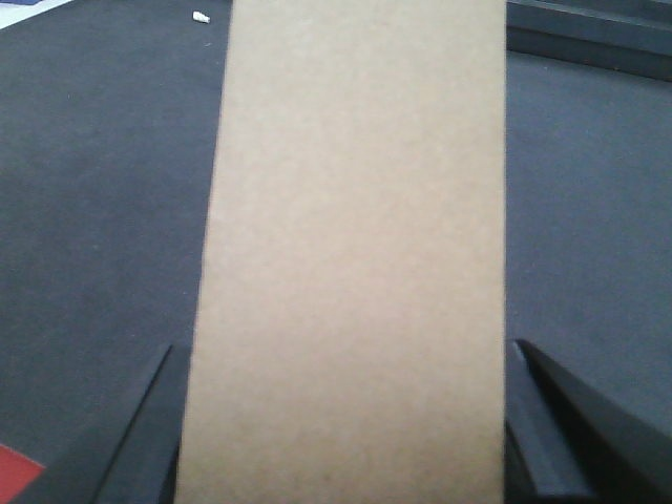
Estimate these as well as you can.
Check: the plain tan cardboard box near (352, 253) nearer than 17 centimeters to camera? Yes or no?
yes
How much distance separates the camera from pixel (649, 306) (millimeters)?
around 492 millimeters
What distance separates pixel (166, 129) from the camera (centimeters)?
around 70.3 centimeters
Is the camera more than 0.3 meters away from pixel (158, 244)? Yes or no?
yes
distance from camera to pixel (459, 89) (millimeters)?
around 87 millimeters
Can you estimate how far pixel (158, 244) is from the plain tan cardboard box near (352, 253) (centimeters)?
around 49.3 centimeters
